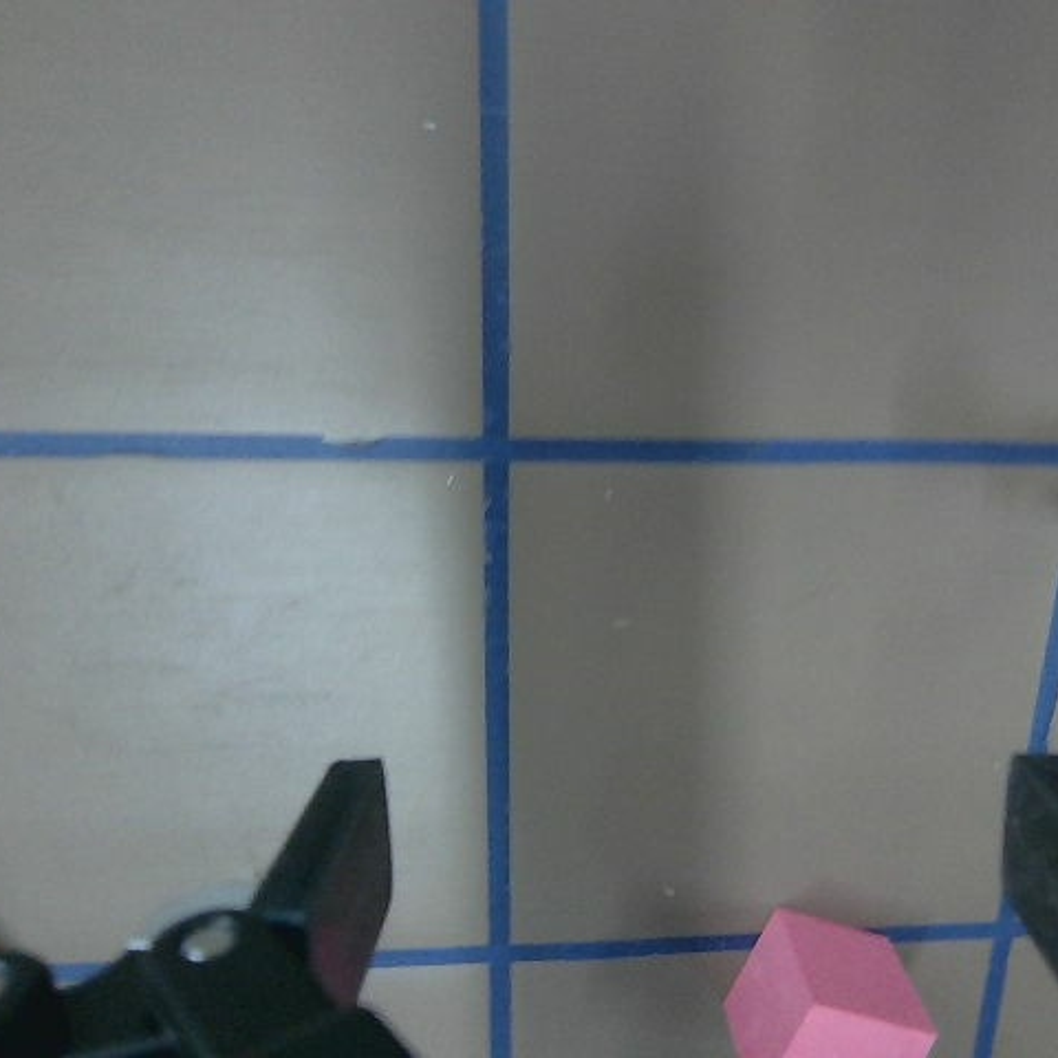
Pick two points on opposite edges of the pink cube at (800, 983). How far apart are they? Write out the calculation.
True size: about 7.9 cm
Edge pixels: (735, 983), (911, 983)
Size in pixels = 911 - 735 = 176 px
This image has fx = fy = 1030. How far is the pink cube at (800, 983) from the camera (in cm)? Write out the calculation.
Distance from the camera = focal length * true size / size in pixels = 1030 * 7.9 / 176 = 46.2 cm
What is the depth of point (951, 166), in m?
0.376
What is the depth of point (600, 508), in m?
0.403
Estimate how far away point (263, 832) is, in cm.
43.3
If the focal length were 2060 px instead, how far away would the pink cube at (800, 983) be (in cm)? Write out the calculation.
Distance from the camera = focal length * true size / size in pixels = 2060 * 7.9 / 176 = 92.5 cm
